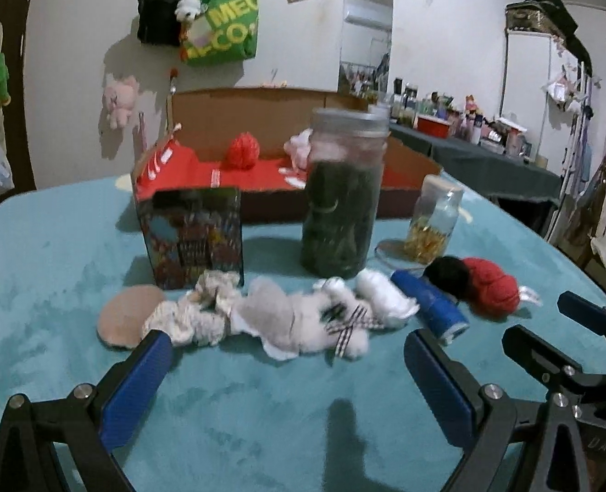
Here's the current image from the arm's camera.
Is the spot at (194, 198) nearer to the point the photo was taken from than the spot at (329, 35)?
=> Yes
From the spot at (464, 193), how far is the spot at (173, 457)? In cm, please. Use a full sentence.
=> The distance of the spot at (464, 193) from the spot at (173, 457) is about 55.0 cm.
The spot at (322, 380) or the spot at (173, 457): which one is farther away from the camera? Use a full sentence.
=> Out of the spot at (322, 380) and the spot at (173, 457), the one further from the camera is the spot at (322, 380).
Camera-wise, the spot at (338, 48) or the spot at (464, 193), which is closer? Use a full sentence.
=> When the spot at (338, 48) and the spot at (464, 193) are compared by distance to the camera, the closer is the spot at (464, 193).
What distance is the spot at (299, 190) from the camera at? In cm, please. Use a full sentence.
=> The distance between the lens and the spot at (299, 190) is 26.9 cm.
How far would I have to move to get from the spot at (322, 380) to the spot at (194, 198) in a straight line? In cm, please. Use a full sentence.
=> Measured in 3D, the distance from the spot at (322, 380) to the spot at (194, 198) is 13.7 cm.
